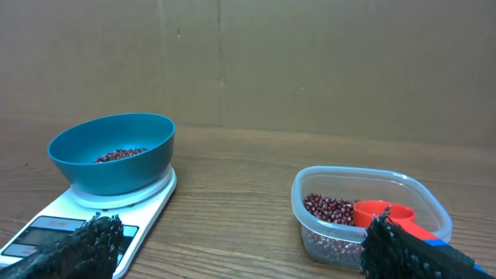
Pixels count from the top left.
- Would the gripper have to move left or right to meet the orange scoop? Answer in a sentence.
- Compared with the jaws, the orange scoop is off to the right.
- Give the distance from the end effector fingertips to the blue bowl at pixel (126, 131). Answer in a sentence.
- The blue bowl is located 40.8 cm from the end effector's fingertips.
- Is the white scale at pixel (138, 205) less than 60 cm from the gripper's fingertips?
- yes
- Given the gripper's current pointing direction, how far ahead of the fingertips is the orange scoop? Answer in a sentence.
- The remaining forward travel before the fingers are even with the orange scoop is 17.6 cm.
